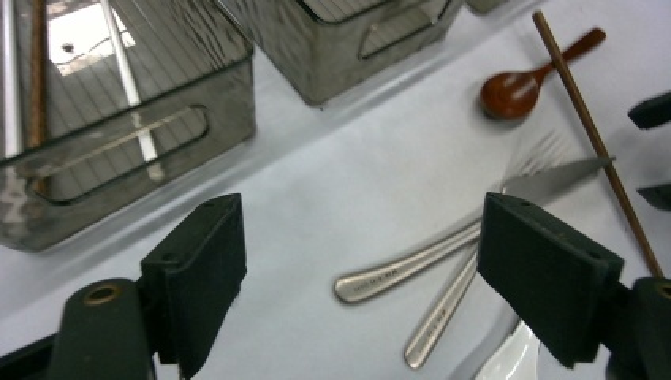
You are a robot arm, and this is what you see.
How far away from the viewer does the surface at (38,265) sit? 18.7 centimeters
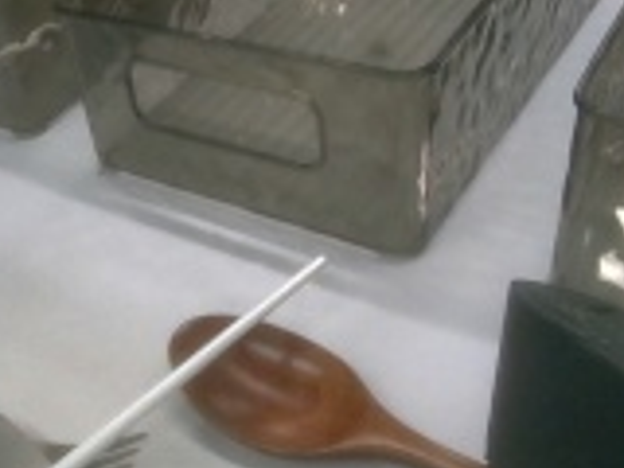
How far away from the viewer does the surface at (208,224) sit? 33.5 centimeters
